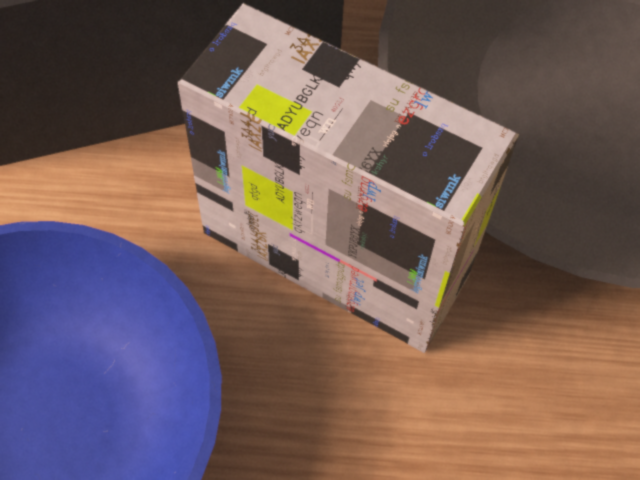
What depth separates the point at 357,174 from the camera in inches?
8.88

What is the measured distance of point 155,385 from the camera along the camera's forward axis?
0.272 metres

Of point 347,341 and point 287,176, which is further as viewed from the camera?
point 347,341

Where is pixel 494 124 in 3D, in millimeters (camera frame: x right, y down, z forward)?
(42, -28, 231)

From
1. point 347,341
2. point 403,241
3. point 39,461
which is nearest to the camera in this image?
point 403,241

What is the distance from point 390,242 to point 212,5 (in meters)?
0.091

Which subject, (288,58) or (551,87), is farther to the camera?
(551,87)

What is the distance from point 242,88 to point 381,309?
0.262 ft

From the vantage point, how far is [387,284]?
0.263m

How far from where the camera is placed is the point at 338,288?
28.2cm

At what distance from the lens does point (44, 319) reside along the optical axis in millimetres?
282

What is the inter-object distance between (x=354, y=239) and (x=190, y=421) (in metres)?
0.065

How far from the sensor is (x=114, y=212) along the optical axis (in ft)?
1.008

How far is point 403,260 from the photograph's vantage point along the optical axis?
0.810 ft

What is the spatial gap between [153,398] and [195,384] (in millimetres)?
18

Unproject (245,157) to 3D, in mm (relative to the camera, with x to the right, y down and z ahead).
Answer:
(-19, -21, 248)

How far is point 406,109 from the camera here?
233 mm

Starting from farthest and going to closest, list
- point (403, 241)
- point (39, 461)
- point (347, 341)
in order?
point (347, 341) > point (39, 461) > point (403, 241)

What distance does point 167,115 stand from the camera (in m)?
0.317

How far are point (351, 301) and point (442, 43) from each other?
3.95 inches

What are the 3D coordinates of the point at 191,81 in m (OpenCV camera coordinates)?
(-0.031, -0.038, 0.235)

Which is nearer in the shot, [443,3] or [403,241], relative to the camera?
[403,241]

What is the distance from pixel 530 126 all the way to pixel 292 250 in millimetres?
98
